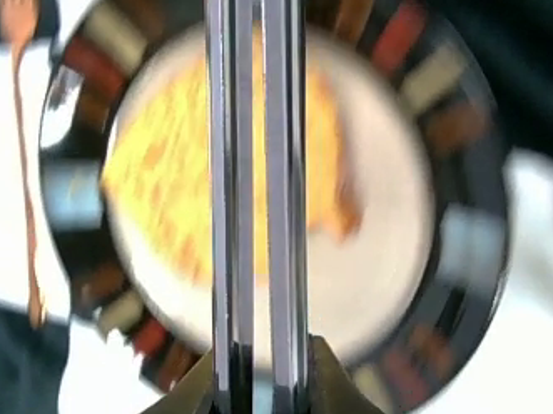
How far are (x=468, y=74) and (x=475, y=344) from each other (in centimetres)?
10.1

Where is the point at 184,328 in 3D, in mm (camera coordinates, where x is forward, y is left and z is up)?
(328, 46, -61)

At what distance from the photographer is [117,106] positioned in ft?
1.02

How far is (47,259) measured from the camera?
0.37m

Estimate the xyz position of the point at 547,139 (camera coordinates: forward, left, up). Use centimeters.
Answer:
(24.1, -9.9, 2.5)

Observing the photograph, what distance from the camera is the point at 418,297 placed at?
267mm

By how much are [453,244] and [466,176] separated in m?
0.03

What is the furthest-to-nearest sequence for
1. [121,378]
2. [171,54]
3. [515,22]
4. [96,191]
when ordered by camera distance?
[121,378] → [96,191] → [171,54] → [515,22]

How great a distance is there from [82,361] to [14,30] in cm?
17.8

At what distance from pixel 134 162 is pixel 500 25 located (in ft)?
0.52

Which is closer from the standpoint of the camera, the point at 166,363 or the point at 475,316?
the point at 475,316

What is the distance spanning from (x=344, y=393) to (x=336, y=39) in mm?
180

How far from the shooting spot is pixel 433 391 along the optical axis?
0.863ft

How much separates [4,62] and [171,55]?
0.10m

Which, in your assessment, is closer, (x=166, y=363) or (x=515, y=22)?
(x=515, y=22)

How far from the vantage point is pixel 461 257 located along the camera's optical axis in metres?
0.25

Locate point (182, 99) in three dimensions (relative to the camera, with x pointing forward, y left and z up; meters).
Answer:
(0.273, 0.038, 0.043)

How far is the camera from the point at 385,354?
280mm

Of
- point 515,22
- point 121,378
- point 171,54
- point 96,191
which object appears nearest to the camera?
point 515,22

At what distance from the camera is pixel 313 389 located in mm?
104

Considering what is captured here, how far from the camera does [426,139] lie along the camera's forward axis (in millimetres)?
250

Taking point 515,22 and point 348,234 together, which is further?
point 348,234

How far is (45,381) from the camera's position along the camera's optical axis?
384mm
